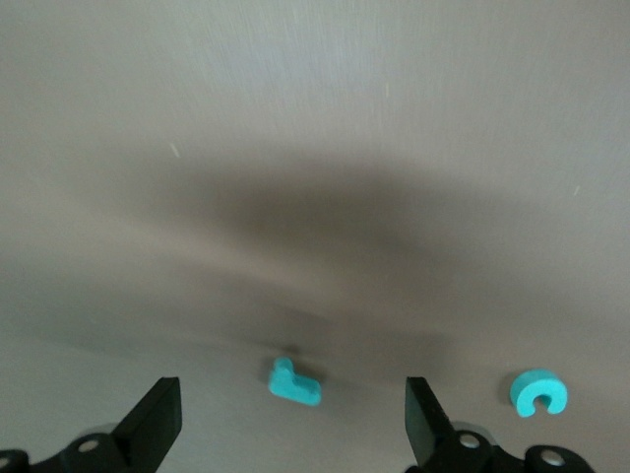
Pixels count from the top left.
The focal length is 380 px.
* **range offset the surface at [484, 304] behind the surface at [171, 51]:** 3.4 cm
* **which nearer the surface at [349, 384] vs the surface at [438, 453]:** the surface at [438, 453]
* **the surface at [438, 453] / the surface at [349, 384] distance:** 9.3 cm
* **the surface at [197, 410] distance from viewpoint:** 19.5 cm
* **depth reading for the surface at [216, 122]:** 15.0 cm
